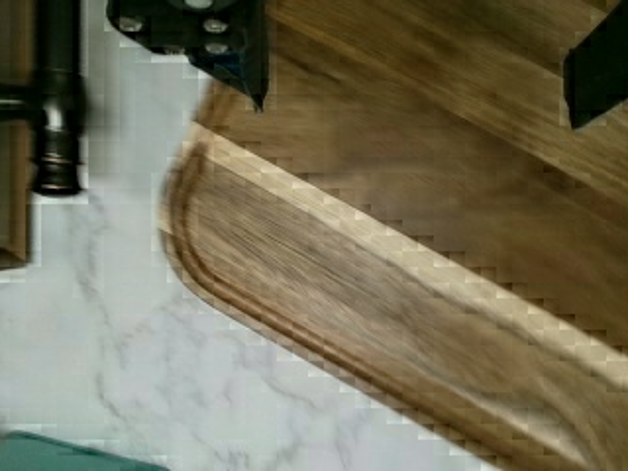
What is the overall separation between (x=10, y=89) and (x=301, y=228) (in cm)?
16.2

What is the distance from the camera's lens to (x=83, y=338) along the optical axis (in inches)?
14.22

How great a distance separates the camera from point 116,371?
36.3 centimetres

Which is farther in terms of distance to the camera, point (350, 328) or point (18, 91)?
point (350, 328)

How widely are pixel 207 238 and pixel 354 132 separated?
10.3cm

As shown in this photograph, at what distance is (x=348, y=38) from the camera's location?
13.48 inches

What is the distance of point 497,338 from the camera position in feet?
1.139

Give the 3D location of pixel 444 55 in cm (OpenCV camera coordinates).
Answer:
(7.3, -10.1, 34.4)

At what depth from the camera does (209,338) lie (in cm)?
36.1

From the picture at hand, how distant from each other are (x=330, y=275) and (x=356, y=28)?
5.54 inches

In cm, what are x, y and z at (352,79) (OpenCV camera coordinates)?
(2.2, -8.8, 34.3)

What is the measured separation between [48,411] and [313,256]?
187mm

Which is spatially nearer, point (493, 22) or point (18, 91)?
point (18, 91)

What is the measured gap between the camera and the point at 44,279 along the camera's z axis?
0.359m

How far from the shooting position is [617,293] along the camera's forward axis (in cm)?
34.6

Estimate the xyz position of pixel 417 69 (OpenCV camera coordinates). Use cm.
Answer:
(5.8, -9.4, 34.4)

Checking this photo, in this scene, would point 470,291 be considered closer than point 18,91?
No

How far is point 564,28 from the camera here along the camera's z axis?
1.131ft

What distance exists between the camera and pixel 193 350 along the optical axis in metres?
0.362

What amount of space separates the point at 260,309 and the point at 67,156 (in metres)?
0.134

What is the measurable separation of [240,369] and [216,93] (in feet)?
0.535
